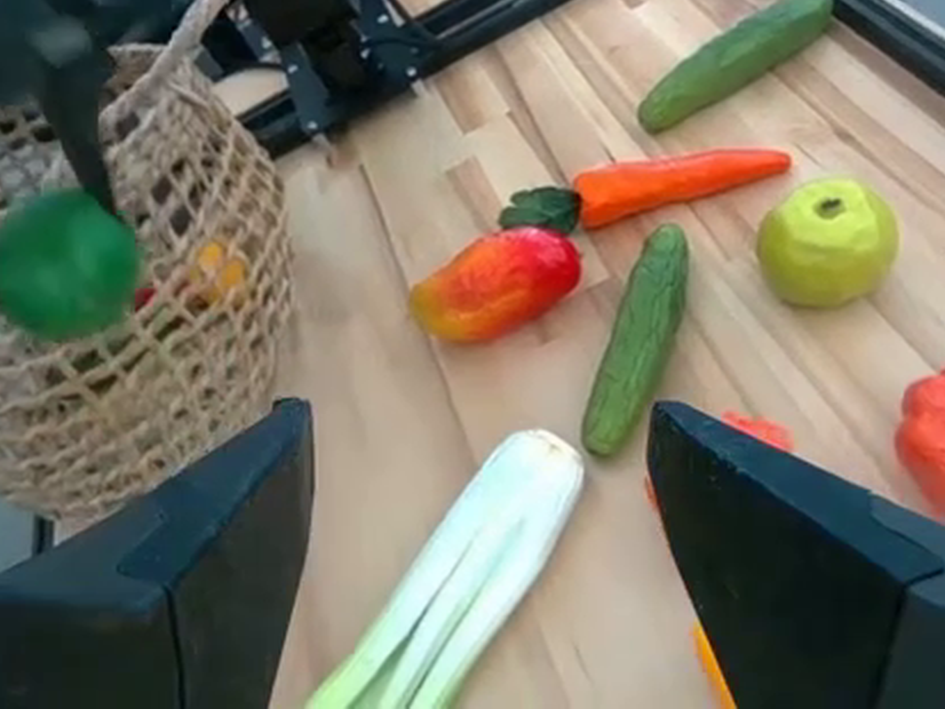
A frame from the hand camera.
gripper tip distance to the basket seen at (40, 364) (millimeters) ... 407
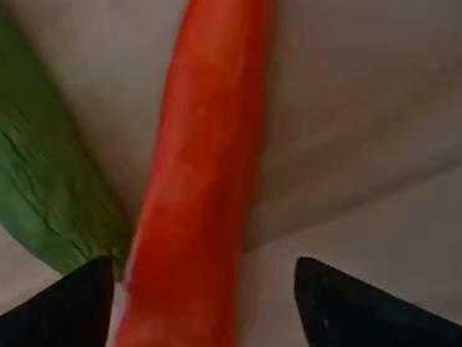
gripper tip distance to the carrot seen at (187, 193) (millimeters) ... 24
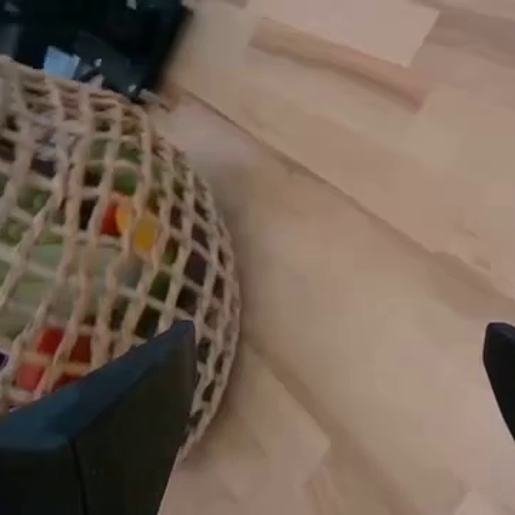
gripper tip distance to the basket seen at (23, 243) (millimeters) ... 218
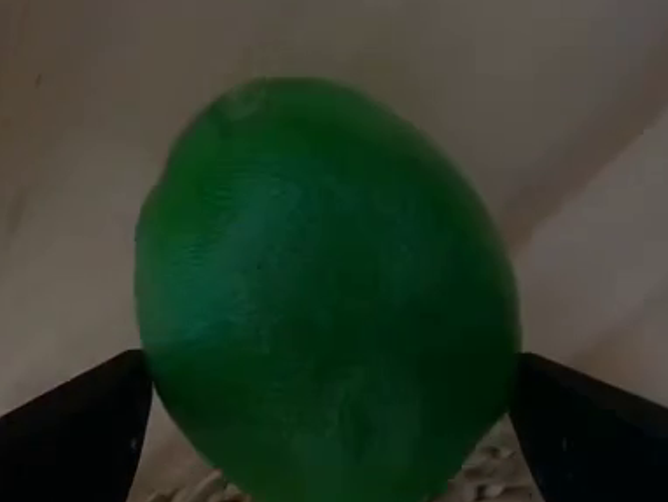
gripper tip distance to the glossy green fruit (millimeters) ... 25
